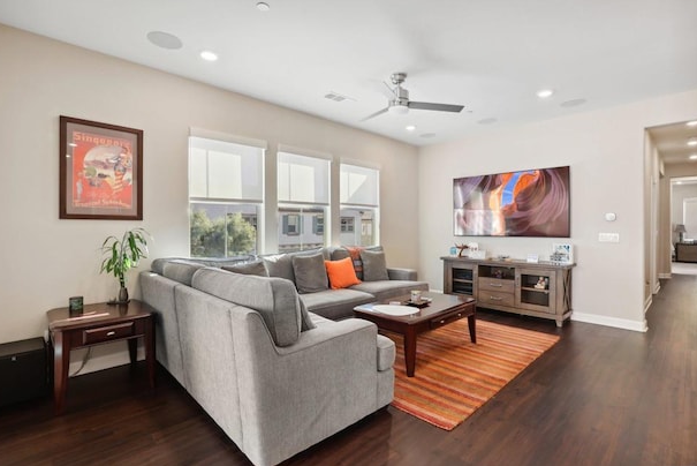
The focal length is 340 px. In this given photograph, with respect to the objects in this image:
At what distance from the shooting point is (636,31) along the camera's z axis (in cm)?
274

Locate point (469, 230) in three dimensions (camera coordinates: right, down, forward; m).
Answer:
(2.14, -0.06, 6.04)

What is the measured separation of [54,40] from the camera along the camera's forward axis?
3.01m

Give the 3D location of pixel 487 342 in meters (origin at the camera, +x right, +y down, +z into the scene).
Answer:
(1.60, 1.25, 3.95)

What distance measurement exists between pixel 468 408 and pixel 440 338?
1.56 metres

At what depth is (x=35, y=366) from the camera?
2597 millimetres

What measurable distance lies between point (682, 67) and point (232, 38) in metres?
4.38

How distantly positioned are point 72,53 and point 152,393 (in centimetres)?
306

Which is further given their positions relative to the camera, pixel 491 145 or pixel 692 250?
pixel 692 250

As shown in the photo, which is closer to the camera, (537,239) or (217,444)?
(217,444)

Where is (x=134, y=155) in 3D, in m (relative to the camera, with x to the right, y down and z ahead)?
(-2.14, -0.78, 3.45)

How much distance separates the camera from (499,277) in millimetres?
5230

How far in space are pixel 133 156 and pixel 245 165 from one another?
1245 mm

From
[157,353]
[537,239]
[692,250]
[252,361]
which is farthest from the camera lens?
[692,250]

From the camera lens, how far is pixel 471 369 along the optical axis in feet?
10.4

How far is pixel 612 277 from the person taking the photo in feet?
15.1

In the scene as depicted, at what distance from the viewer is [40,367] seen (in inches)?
103

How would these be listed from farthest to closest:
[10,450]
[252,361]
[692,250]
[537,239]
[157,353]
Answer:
[692,250] > [537,239] > [157,353] > [10,450] > [252,361]

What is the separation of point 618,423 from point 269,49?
3981mm

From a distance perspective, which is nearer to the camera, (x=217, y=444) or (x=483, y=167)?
(x=217, y=444)

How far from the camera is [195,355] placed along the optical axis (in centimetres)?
241

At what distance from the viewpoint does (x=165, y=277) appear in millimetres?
3152

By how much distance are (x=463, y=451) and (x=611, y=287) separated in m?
3.90
